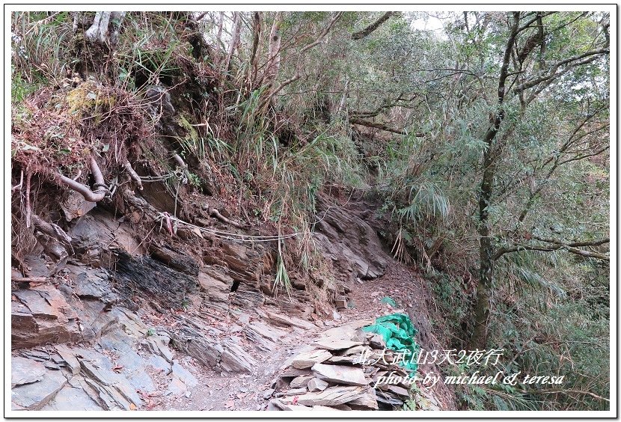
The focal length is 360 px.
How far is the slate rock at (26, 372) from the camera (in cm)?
209.2
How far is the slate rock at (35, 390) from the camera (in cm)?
202.5
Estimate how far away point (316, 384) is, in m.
2.60
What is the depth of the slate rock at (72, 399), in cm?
215.2
